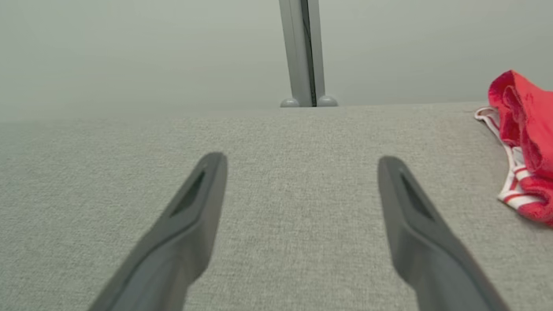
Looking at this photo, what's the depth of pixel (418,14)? 0.609 meters
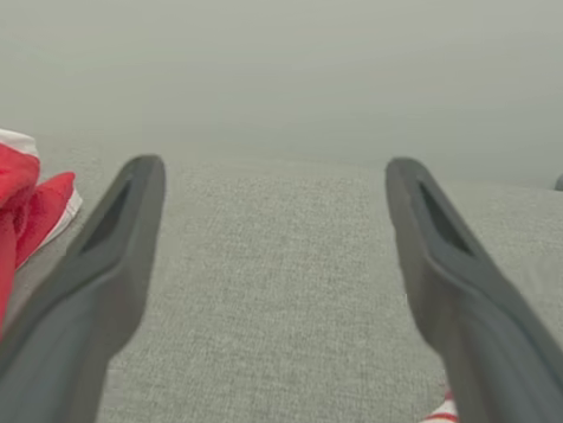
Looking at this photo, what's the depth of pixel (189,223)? 0.342 meters
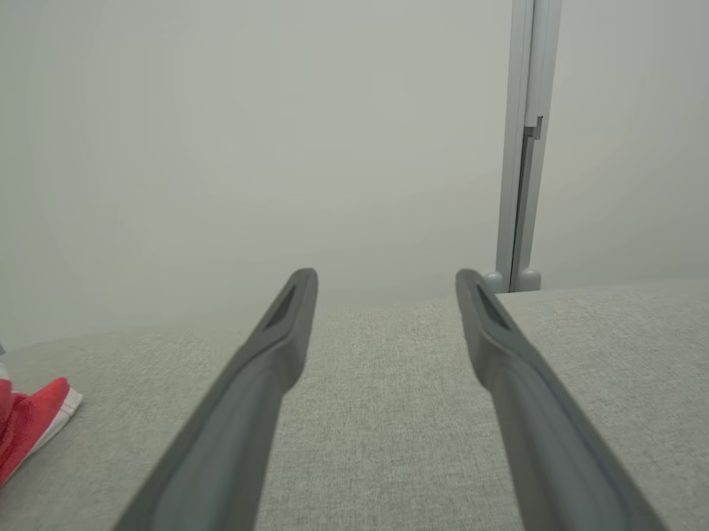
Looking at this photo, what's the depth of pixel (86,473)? 0.219 meters
